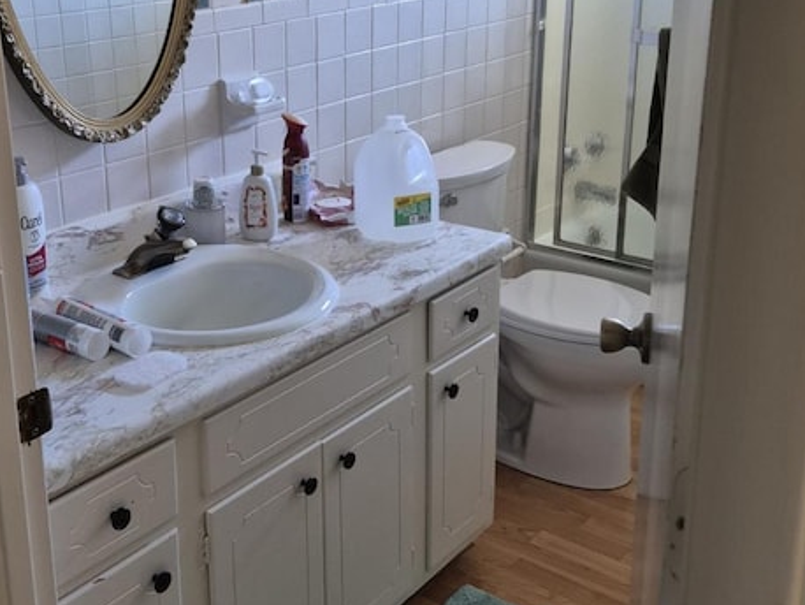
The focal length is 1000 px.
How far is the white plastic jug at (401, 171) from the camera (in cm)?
209.2
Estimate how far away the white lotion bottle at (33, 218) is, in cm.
170.6
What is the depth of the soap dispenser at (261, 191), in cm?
200.6
